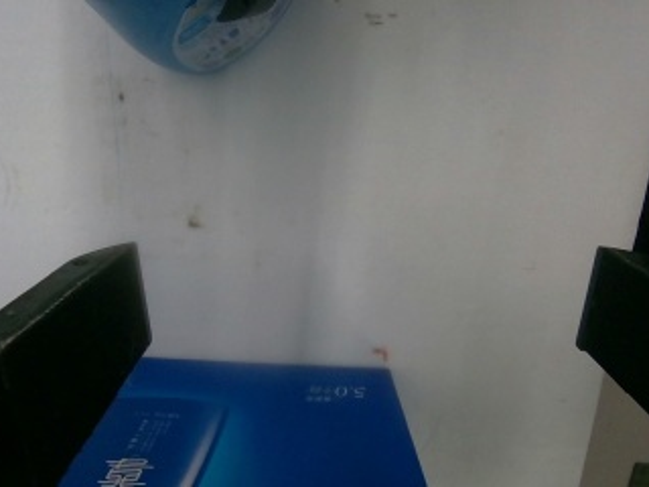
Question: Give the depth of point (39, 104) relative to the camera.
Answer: Roughly 9.0 in

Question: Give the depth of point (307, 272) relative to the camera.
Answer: Roughly 10.1 in

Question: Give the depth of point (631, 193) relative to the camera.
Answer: Roughly 9.9 in

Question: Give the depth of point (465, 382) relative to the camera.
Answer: Roughly 11.0 in

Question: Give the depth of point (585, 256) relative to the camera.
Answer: Roughly 10.2 in

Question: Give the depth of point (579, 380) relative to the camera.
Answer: Roughly 11.1 in

